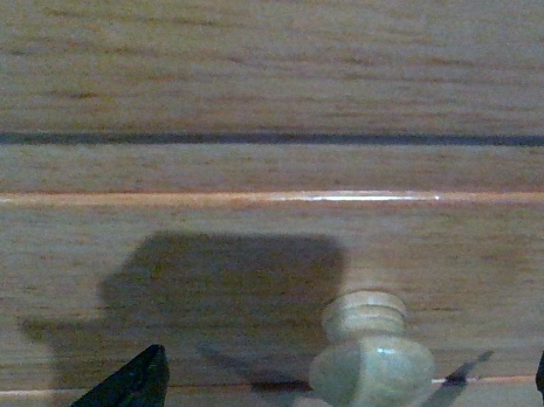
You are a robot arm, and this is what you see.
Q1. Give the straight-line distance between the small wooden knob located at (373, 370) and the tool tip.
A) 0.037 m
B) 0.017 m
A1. B) 0.017 m

